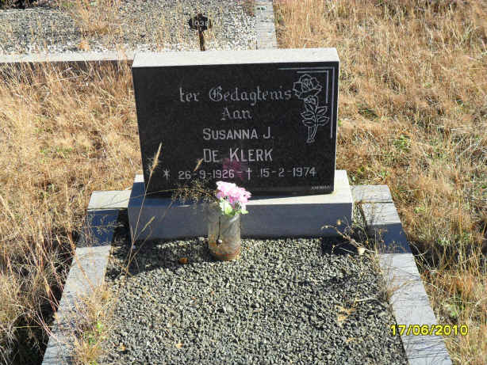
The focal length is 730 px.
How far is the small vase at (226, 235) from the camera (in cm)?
229.9
